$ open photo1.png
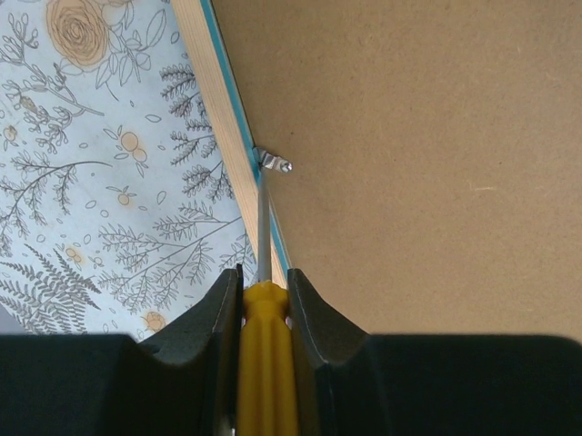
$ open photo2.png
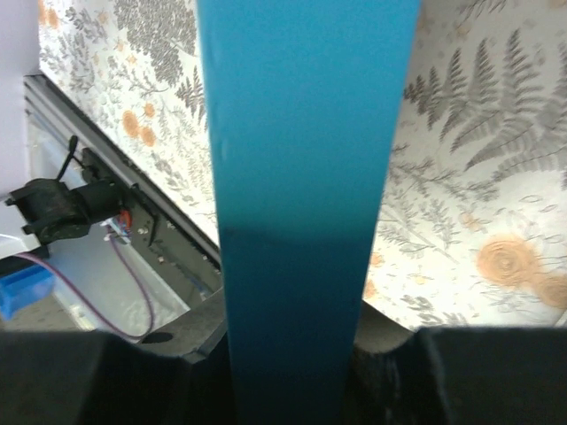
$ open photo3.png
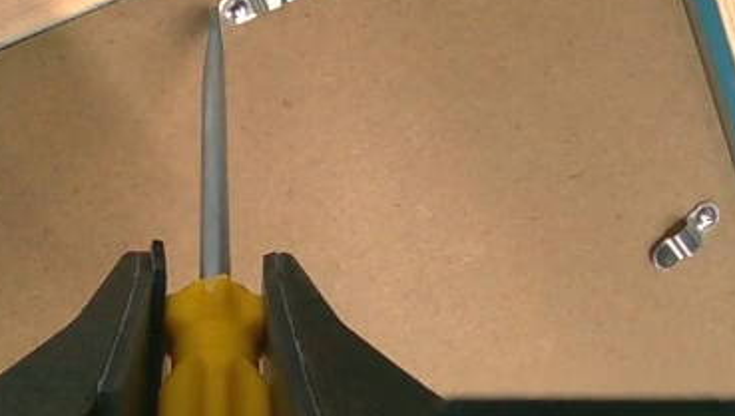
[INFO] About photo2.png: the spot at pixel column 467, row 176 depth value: 30.5 centimetres
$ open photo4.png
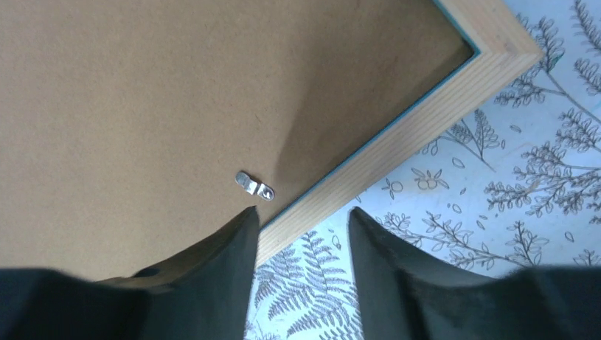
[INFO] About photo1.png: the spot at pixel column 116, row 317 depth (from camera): 31.4 centimetres
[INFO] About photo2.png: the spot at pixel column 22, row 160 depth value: 83.0 centimetres
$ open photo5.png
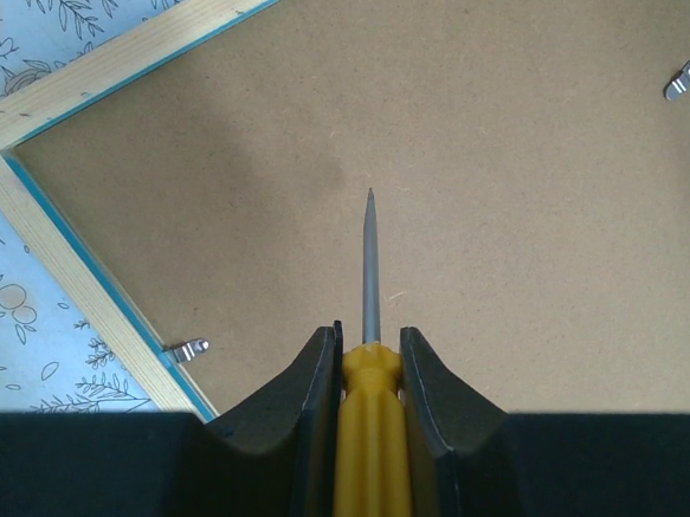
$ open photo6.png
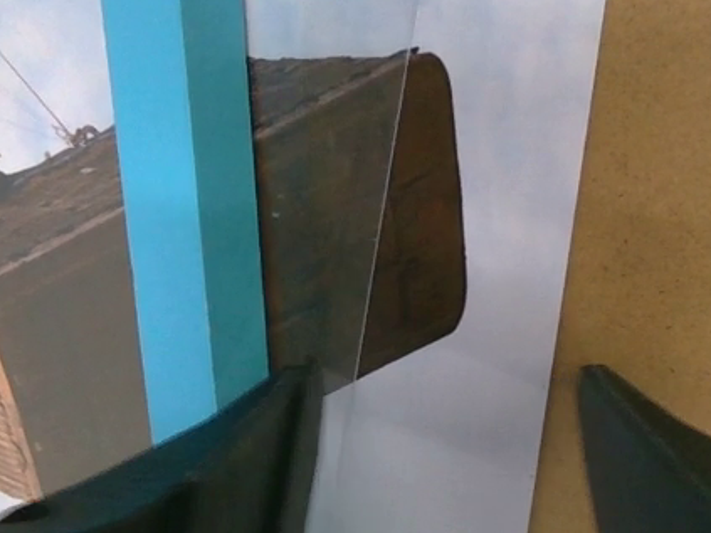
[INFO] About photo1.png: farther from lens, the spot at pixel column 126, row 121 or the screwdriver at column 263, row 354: the spot at pixel column 126, row 121
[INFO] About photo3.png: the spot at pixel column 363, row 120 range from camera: 22.0 centimetres
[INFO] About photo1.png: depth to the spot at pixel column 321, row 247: 22.8 centimetres
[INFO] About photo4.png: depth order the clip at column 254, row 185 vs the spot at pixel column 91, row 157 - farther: the spot at pixel column 91, row 157
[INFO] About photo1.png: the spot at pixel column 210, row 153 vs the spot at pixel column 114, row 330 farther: the spot at pixel column 114, row 330
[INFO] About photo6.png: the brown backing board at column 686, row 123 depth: 12.9 centimetres
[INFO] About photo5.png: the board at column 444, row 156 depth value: 24.2 centimetres
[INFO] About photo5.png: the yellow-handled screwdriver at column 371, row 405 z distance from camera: 10.5 centimetres
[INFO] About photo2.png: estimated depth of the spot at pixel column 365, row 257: 6.0 centimetres
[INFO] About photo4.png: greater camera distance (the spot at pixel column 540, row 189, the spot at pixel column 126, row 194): the spot at pixel column 126, row 194
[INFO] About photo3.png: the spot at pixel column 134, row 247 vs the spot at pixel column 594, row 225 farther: the spot at pixel column 594, row 225
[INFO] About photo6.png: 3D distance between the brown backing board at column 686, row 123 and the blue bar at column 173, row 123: 9.9 centimetres
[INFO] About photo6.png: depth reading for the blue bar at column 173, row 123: 14.9 centimetres
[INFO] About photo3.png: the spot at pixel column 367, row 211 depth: 22.5 centimetres
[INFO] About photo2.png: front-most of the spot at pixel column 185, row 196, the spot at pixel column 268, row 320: the spot at pixel column 268, row 320
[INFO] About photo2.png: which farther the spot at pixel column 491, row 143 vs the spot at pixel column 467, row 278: the spot at pixel column 467, row 278
